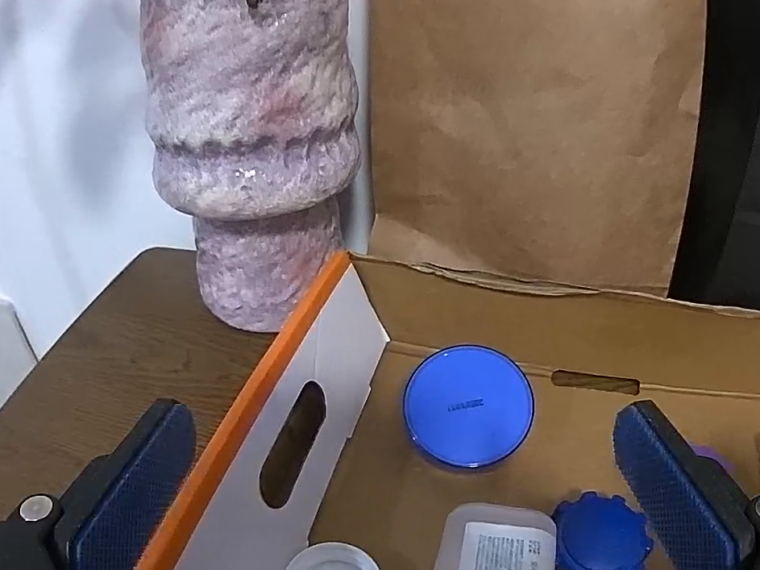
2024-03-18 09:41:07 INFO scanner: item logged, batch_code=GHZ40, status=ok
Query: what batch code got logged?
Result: the batch code logged was GHZ40.
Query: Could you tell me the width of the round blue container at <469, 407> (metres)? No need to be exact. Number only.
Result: 0.06
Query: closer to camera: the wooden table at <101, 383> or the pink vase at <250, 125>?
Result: pink vase
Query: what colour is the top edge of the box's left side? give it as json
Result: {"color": "orange"}
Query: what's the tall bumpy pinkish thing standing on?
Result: it's standing on a brown wooden surface.
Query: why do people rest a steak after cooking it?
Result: so it keeps its juices
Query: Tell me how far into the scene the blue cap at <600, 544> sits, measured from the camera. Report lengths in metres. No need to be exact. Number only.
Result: 0.18
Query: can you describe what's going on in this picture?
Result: an open cardboard box holds a few items, including some round blue things and a clear container with a label. behind it there's a tall, rough-textured object on a wooden surface and some brown paper. the two dark blue padded gripper fingers poke in from the lower left and right.
